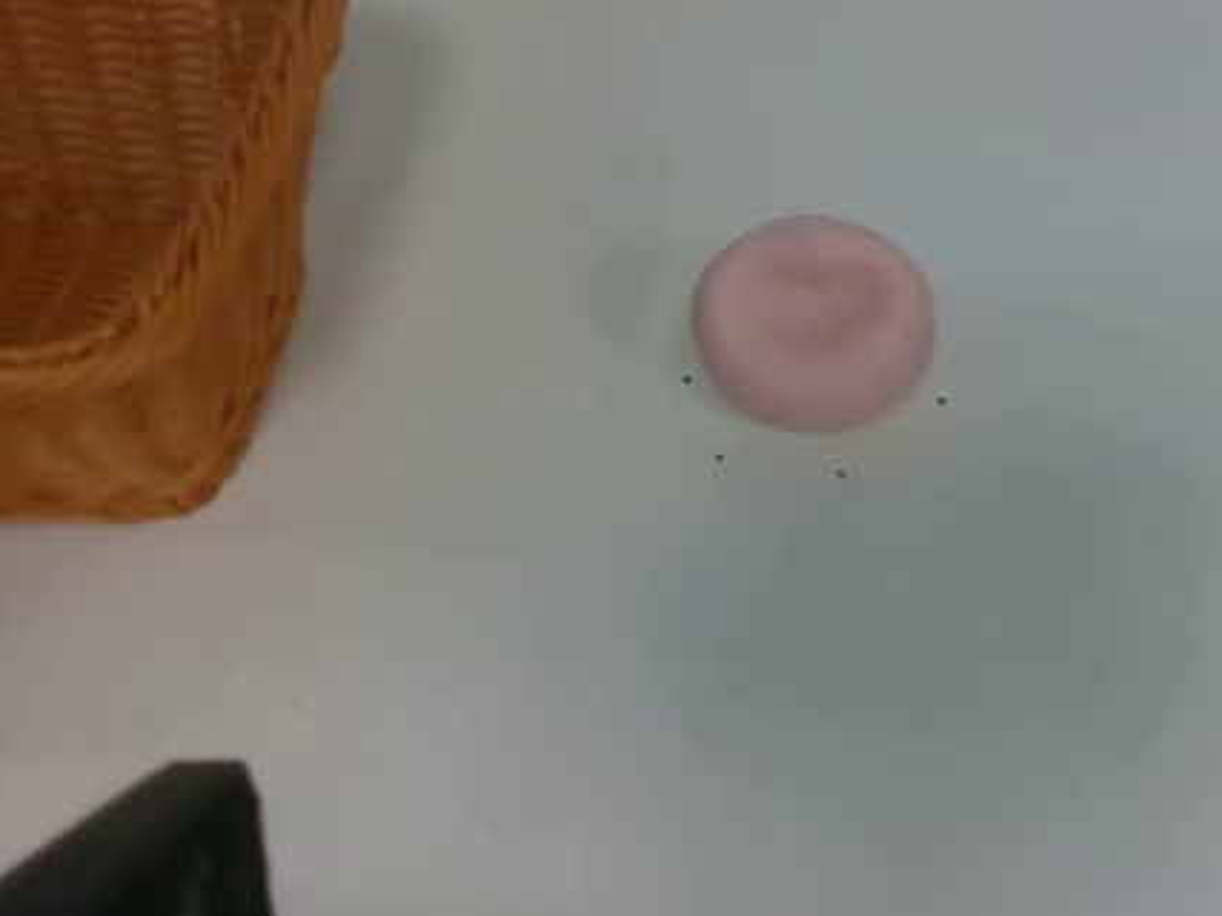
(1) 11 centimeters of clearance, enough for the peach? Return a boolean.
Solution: true
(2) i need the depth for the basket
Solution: It's roughly 55.2 centimeters from the lens.
